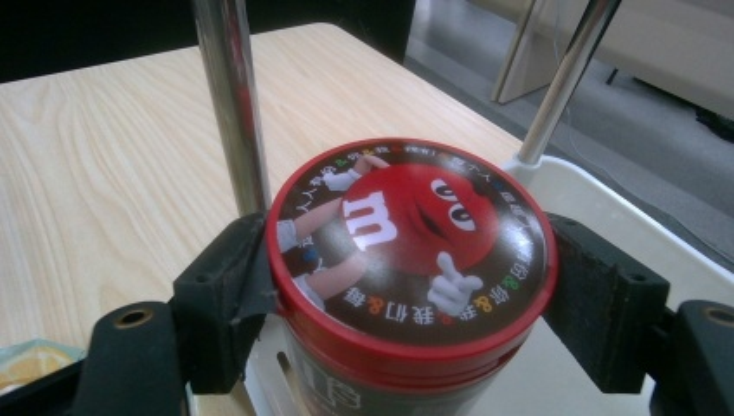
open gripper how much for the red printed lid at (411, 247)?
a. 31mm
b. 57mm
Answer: b.
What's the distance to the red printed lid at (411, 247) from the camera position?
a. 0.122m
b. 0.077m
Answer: b.
